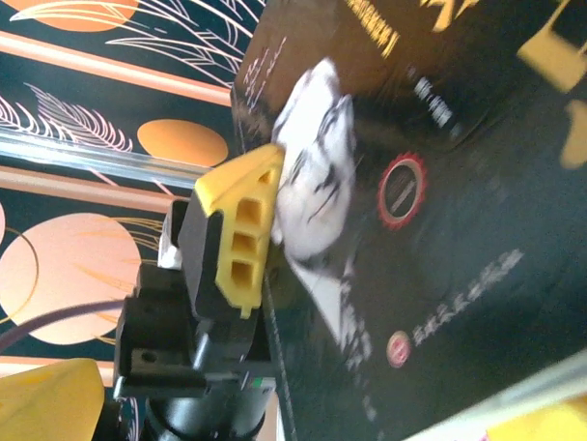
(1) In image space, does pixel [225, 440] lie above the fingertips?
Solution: No.
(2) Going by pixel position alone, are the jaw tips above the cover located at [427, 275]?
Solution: No.
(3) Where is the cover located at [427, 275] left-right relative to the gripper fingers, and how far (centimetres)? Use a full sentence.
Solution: The off-center distance of the cover located at [427, 275] from the gripper centerline is 2.6 centimetres to the right.
